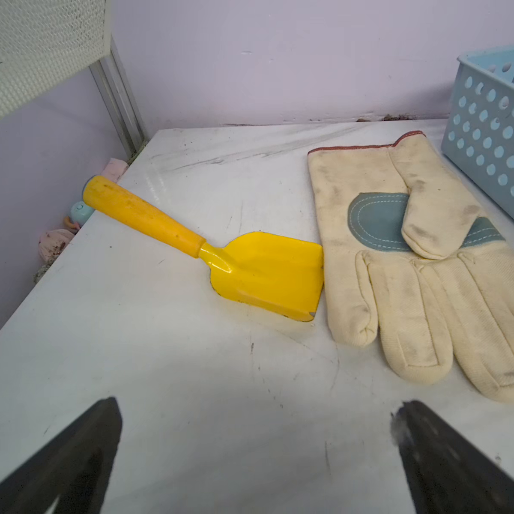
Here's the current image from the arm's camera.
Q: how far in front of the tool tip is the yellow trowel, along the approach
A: 0.131 meters
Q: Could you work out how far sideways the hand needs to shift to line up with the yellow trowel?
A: right 0.004 meters
